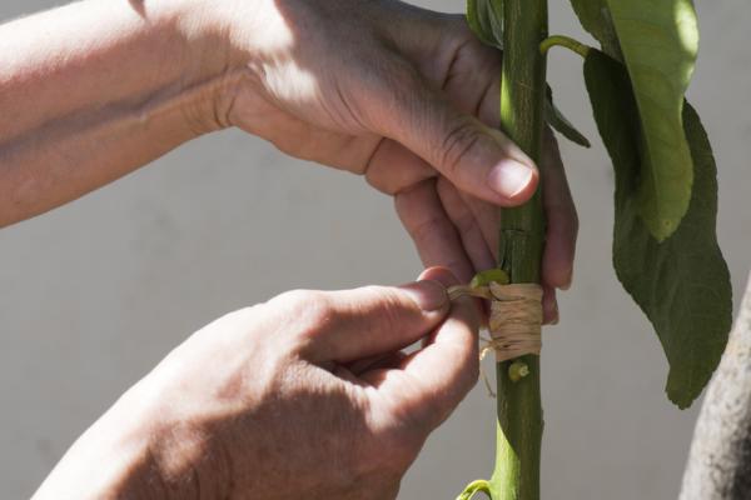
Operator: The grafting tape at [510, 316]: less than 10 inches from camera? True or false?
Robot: false
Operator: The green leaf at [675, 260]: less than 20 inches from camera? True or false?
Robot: false
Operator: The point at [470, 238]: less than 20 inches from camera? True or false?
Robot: false
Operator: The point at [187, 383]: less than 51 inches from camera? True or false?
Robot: true
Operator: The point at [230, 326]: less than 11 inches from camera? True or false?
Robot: false
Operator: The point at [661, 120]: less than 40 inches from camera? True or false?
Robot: true
